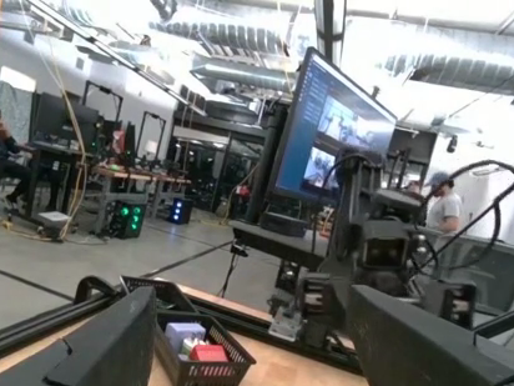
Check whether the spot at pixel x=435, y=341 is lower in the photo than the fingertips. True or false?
True.
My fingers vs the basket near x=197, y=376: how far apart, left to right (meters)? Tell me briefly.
Something like 0.031 metres left.
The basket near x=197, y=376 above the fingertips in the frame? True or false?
False.
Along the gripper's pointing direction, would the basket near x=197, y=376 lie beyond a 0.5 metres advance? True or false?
False.
